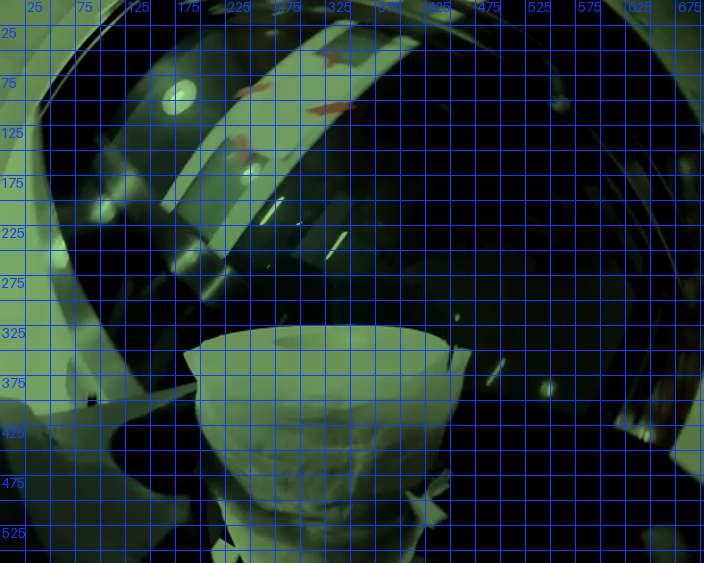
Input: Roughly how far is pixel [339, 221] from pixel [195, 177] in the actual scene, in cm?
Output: My estimate is 34.7 centimeters.
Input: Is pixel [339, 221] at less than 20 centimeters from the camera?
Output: no
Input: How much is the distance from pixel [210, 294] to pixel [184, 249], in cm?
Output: Close to 11.8 centimeters.
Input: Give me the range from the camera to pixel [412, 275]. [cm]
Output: Around 36.2 centimeters.
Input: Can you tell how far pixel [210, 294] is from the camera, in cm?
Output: I'd say 35.8 centimeters.
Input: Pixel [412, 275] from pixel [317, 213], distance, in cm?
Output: 19.7 centimeters
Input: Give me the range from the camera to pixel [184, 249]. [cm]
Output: I'd estimate 36.5 centimeters.
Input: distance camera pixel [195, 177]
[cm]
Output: 38.2 centimeters from the camera.
